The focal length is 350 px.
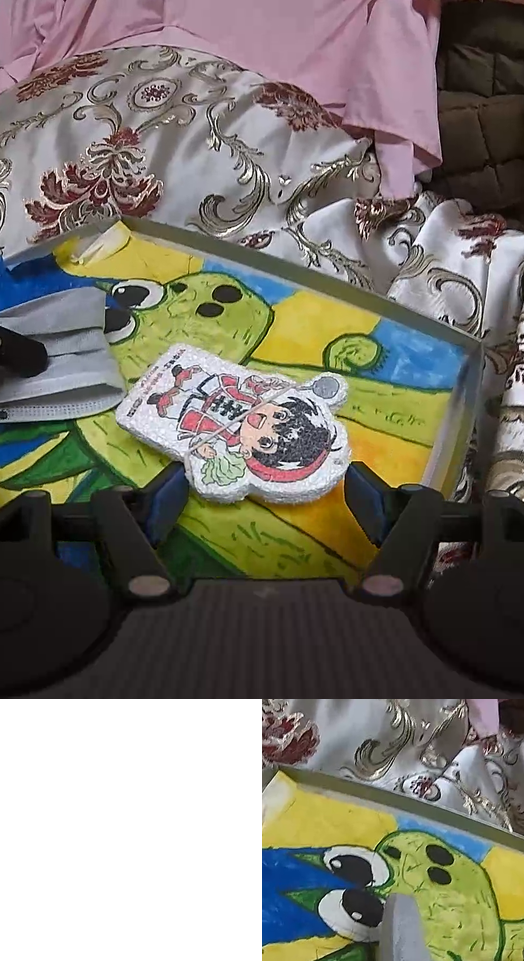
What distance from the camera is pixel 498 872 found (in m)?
0.289

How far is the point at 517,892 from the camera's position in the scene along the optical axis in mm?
280

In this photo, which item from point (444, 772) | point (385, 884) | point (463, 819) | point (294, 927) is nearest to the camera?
point (294, 927)

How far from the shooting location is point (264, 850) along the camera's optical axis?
239 millimetres

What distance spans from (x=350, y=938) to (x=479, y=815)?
198 millimetres

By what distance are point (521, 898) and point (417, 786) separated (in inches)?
5.65

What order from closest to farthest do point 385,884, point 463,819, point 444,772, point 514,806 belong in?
1. point 385,884
2. point 463,819
3. point 444,772
4. point 514,806

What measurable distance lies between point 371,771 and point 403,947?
0.714 feet

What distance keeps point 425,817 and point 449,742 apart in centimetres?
13.3

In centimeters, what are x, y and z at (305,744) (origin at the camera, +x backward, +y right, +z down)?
(-30.3, -7.7, -8.0)

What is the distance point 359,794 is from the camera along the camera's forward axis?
29.9 cm

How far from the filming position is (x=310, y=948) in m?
0.189

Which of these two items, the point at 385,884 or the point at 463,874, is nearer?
the point at 385,884

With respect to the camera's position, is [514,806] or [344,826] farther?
[514,806]

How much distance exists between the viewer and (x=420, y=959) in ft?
0.488

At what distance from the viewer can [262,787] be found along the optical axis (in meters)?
0.268

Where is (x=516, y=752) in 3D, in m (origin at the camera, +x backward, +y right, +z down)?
(-0.454, 0.167, -0.113)

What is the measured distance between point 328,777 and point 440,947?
16.8 centimetres

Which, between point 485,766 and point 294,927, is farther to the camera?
point 485,766

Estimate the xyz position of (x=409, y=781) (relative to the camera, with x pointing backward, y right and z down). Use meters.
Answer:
(-0.340, 0.016, -0.048)

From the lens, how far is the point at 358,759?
0.328m

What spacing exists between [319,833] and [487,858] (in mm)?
144

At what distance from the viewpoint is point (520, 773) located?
424 mm
